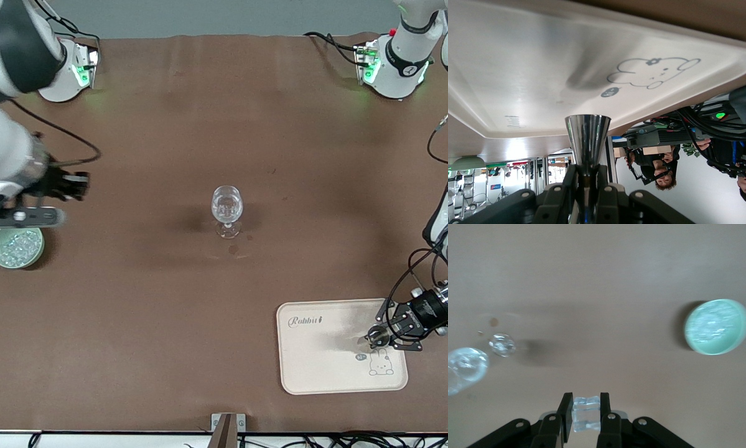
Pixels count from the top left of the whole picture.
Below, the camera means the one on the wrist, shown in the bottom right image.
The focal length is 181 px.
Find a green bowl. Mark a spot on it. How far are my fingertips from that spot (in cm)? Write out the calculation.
Where the fingertips would meet: at (586, 402), depth ~ 16.4 cm
Green bowl: at (715, 326), depth ~ 44.2 cm
Ahead = object depth - fingertip depth = 44.2 - 16.4 = 27.8 cm
Right of the fingertips ~ 30.3 cm
Down from the fingertips ~ -8.4 cm
Total distance = sqrt(ahead**2 + right**2 + down**2) = sqrt(27.8**2 + 30.3**2 + (-8.4)**2) = 42.0 cm
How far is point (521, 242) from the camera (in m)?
0.434
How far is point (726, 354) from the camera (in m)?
0.489
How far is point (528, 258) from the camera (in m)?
0.443
